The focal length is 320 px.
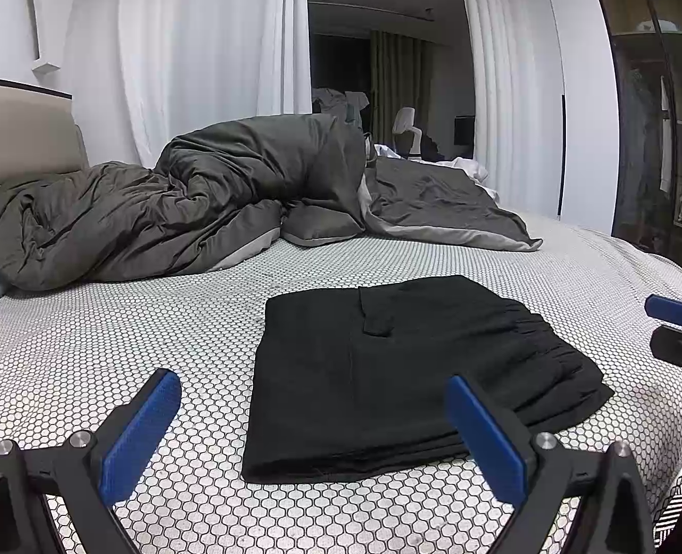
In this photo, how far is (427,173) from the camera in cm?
126.2

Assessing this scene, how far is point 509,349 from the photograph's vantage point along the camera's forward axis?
1.056ft

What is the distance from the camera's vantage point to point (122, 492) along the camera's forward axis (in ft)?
0.178

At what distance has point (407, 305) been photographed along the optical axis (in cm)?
43.0

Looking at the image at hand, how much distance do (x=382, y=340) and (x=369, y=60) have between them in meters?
4.954

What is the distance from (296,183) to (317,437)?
0.804 metres

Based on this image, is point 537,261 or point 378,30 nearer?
point 537,261

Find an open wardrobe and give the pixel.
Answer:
[673,135]

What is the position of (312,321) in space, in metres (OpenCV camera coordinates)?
(-0.036, 0.055, 0.394)

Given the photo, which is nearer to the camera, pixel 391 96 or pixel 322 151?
pixel 322 151

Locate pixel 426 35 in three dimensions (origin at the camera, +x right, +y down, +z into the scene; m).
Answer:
(1.449, -3.795, 3.832)

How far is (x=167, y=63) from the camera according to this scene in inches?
70.38

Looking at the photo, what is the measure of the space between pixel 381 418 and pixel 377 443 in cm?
2.7

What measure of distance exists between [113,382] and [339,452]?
281 millimetres

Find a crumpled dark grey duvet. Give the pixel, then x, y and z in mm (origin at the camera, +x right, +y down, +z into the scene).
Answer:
(177, 212), at (-376, -151, 658)

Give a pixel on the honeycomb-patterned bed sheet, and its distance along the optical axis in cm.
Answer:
(90, 357), 32.9 cm

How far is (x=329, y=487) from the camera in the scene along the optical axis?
0.210m

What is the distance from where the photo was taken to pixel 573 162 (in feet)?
8.205

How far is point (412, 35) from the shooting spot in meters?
3.911

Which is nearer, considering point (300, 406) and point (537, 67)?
point (300, 406)
